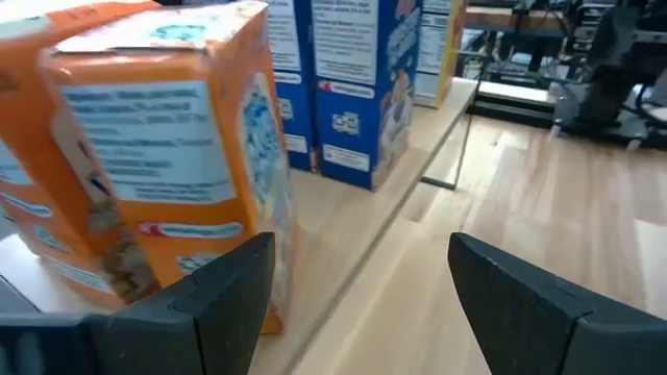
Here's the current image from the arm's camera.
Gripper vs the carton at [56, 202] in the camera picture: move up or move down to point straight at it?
up
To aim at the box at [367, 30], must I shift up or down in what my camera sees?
up
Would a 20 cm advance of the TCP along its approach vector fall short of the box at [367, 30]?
no
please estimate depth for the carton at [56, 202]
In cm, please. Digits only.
11.7
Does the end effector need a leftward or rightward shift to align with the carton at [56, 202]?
left
